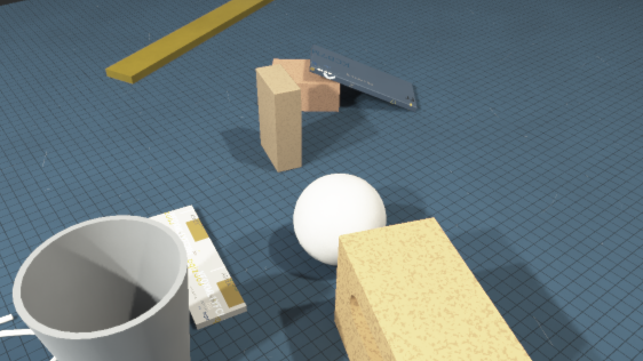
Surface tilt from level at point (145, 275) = 82 deg
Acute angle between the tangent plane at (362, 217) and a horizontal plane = 51 deg
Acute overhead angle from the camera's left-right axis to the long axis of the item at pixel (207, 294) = 62 deg
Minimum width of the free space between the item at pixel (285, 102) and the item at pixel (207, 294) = 3 inches
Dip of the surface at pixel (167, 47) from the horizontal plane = 1 deg
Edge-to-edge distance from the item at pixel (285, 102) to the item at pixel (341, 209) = 3 inches
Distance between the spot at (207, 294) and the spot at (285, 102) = 6 inches
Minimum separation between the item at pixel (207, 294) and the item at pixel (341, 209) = 2 inches
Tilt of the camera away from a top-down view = 53 deg
